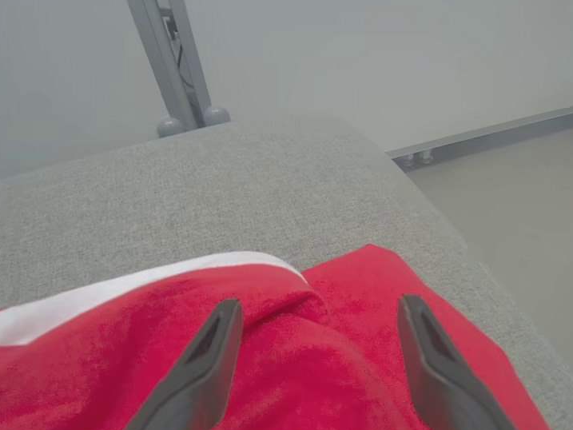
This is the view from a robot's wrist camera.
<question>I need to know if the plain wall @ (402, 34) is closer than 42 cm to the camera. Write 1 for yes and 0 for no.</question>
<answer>0</answer>
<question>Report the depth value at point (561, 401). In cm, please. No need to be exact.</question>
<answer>15 cm from the camera.</answer>
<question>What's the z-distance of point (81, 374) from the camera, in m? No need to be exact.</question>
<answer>Close to 0.14 m.</answer>
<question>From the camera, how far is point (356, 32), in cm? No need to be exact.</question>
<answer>Its depth is about 59 cm.</answer>
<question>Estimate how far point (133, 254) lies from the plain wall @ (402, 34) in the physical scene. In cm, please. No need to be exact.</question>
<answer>55 cm</answer>
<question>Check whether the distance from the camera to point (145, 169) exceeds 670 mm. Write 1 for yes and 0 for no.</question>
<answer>0</answer>
